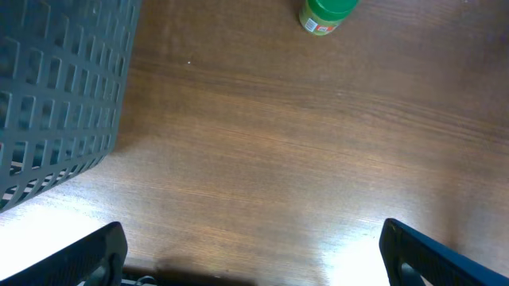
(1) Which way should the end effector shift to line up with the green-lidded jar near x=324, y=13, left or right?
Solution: My answer: right.
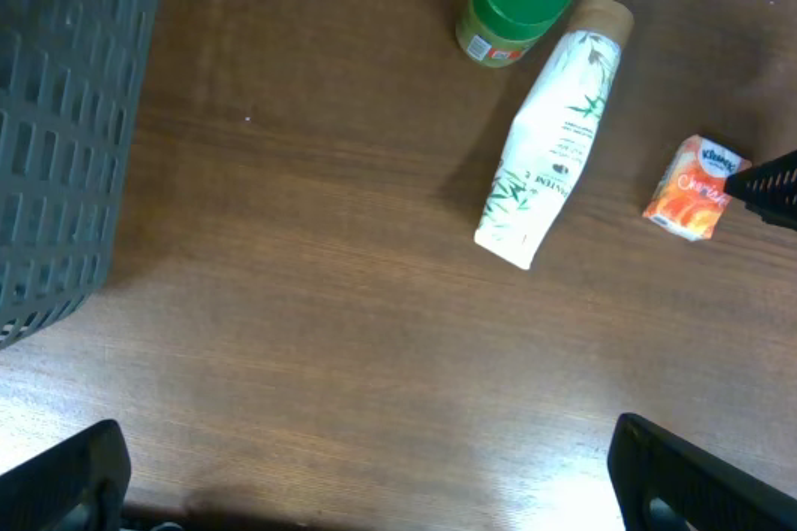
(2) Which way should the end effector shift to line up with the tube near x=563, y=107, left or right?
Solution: My answer: right.
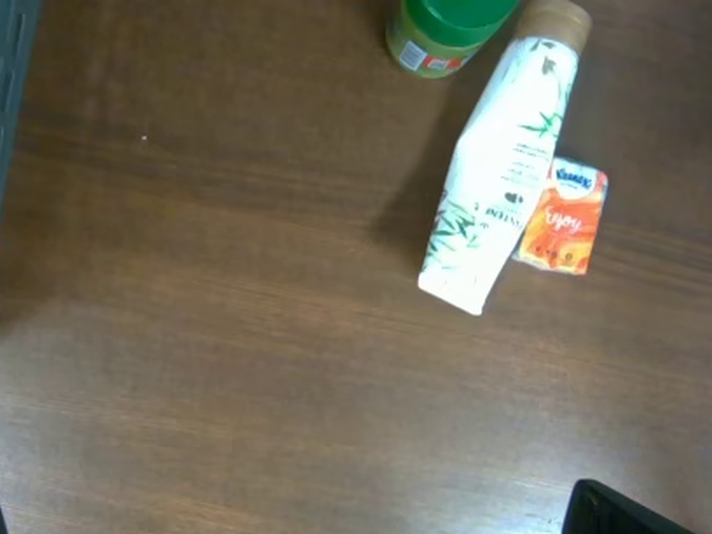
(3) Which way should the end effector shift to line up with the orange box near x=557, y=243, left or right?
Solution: My answer: right.
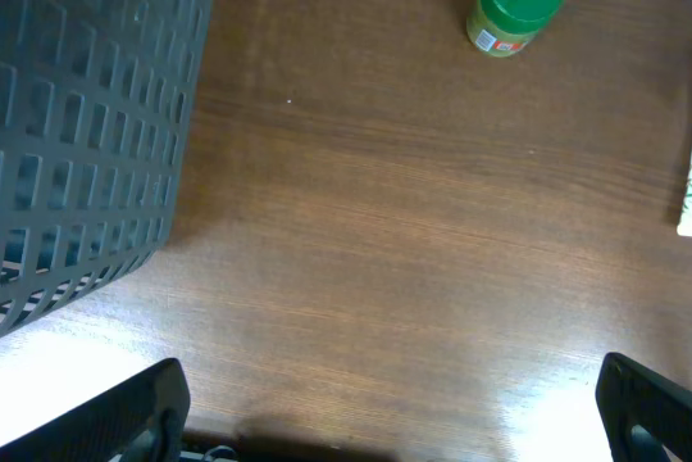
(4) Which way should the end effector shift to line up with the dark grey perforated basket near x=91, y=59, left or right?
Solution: My answer: left.
